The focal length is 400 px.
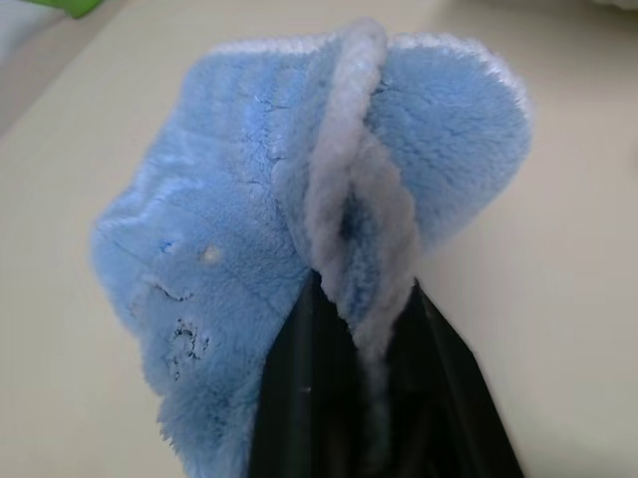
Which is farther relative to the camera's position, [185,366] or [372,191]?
[185,366]

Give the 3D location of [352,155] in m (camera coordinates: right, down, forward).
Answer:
(0.007, -0.014, 0.068)

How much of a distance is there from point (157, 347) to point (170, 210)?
42 millimetres

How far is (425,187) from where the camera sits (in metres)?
0.086

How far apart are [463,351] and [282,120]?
0.073 metres

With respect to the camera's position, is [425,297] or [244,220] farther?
[244,220]

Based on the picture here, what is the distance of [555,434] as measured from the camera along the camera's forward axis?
0.095 meters

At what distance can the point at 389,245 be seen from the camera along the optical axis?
6.4 cm

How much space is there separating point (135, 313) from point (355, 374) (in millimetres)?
72

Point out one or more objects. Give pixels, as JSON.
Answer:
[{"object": "towel", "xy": [300, 199]}]

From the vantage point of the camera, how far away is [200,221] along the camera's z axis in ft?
0.370

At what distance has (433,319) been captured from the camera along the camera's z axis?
6.4 cm

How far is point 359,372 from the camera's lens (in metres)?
0.064

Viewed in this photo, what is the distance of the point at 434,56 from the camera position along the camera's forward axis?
0.088 metres

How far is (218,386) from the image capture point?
8.2 cm

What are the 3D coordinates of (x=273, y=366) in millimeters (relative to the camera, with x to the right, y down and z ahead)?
(-6, 20, 63)

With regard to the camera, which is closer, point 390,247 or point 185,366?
point 390,247
